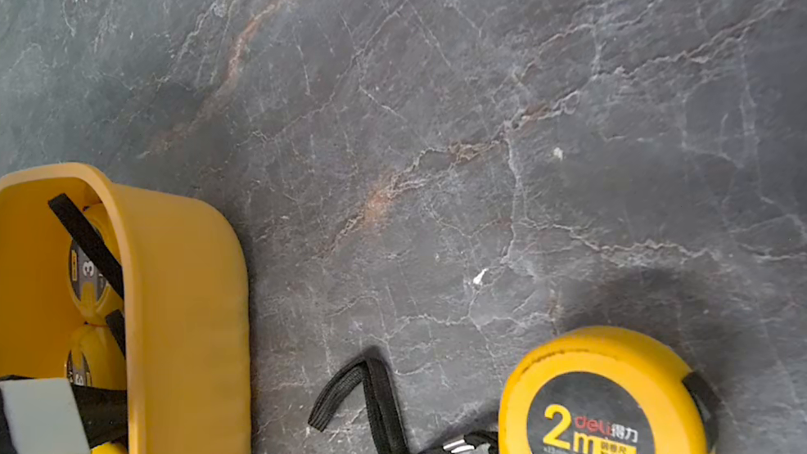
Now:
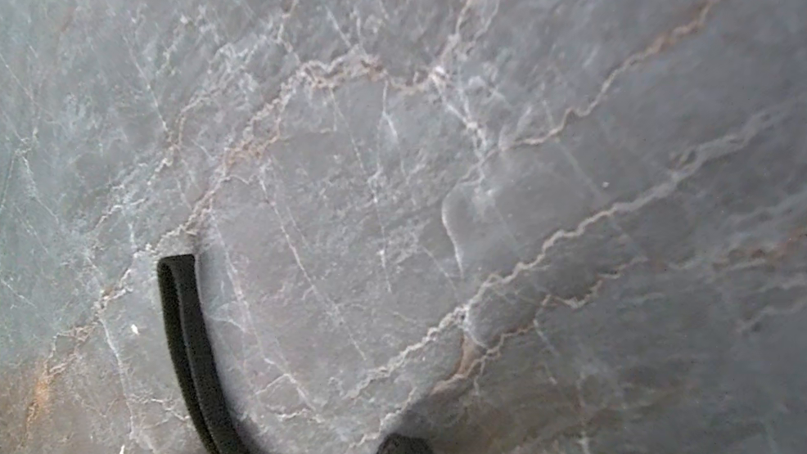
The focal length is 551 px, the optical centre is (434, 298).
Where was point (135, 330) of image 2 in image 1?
[559, 154]
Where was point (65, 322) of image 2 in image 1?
[447, 138]
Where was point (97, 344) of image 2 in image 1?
[490, 164]
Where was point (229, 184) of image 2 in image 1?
[787, 13]
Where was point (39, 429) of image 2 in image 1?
[356, 242]
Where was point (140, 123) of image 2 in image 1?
out of view
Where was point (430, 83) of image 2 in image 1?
out of view
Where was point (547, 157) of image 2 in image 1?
out of view
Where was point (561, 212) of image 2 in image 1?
out of view
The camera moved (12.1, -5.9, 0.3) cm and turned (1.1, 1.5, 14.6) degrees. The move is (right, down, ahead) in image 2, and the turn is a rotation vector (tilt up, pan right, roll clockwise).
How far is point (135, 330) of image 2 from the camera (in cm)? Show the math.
Match in image 1: (559, 154)
Lens distortion: small, but non-square pixels can throw off triangulation
Estimated depth ≈ 17.8 cm
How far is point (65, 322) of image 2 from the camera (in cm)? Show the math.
Match in image 1: (447, 138)
Lens distortion: small, but non-square pixels can throw off triangulation
Estimated depth ≈ 20.1 cm
